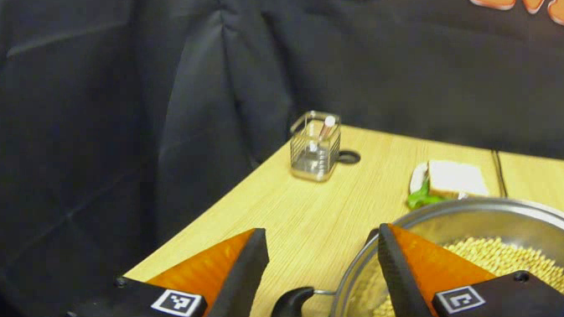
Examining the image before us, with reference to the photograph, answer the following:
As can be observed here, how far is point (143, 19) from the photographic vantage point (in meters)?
0.539

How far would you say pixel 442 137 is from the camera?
0.568 meters

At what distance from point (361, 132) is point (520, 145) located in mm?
414

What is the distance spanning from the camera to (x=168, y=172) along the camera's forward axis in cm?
74.5

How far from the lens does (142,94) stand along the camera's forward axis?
61.6 centimetres

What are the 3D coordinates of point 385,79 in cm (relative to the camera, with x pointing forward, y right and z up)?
(54.5, 23.4, 19.8)

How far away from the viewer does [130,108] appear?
0.603 m

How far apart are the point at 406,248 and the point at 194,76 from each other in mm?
728

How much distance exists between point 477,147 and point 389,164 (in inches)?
10.35

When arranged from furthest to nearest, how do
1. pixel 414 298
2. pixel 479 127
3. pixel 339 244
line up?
pixel 479 127 → pixel 339 244 → pixel 414 298

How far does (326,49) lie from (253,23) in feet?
0.697

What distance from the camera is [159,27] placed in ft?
1.902

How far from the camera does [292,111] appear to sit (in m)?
0.753

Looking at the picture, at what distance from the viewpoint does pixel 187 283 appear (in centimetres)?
9.7

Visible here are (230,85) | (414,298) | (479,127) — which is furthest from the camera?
(230,85)

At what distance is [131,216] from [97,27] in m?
0.576

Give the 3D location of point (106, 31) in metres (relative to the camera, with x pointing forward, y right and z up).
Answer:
(0.474, -0.438, 0.311)

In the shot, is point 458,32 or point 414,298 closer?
point 414,298

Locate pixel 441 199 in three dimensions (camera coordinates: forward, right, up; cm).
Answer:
(36.1, 24.2, -8.3)

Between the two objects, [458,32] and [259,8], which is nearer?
[458,32]

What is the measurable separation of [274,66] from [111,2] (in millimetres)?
489

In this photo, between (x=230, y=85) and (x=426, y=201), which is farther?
(x=230, y=85)

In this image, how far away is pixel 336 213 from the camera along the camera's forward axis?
408 mm
